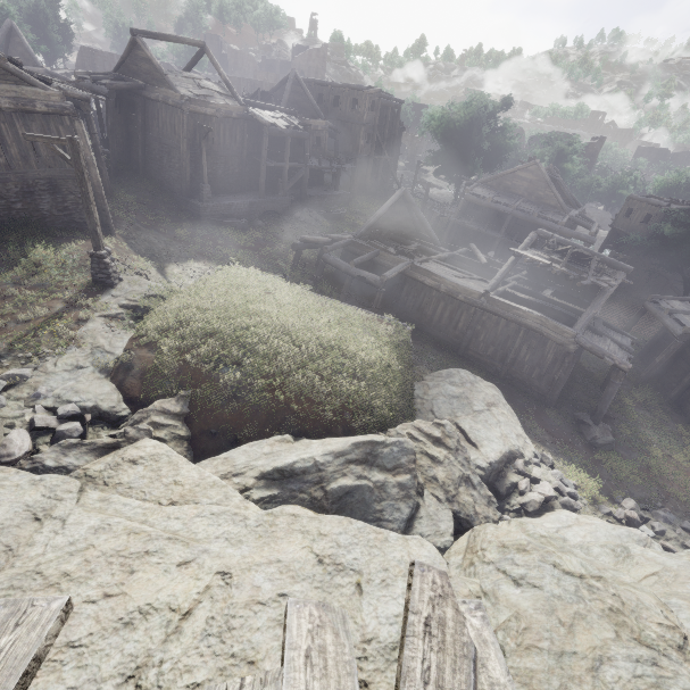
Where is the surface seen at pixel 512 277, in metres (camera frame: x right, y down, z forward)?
(10.50, -4.20, 22.84)

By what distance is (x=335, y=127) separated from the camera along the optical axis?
1377 inches

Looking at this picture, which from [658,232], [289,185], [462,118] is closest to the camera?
[289,185]

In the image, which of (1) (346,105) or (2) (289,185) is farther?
(1) (346,105)

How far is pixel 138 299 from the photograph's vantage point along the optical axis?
43.9ft

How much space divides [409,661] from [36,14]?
3404 inches

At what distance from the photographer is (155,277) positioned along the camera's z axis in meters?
17.8

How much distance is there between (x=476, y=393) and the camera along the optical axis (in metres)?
15.1

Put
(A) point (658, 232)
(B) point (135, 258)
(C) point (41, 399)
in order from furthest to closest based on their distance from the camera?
(A) point (658, 232), (B) point (135, 258), (C) point (41, 399)

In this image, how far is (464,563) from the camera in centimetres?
725

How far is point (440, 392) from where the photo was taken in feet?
50.2

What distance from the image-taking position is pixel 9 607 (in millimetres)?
2466

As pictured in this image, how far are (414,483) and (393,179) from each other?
156 feet

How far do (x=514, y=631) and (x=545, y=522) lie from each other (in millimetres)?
6686

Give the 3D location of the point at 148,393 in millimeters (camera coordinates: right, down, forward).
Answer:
(-5494, 1373, 10182)

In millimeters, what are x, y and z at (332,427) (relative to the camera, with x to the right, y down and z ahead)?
(-348, 2349, 10242)

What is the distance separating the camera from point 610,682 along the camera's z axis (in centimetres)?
520

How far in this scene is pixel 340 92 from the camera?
36.6m

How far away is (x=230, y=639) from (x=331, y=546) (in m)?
1.95

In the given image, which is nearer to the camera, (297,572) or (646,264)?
(297,572)

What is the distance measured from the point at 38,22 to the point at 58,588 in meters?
83.0

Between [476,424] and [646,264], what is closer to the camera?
[476,424]

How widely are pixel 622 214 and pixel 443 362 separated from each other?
31.5 metres
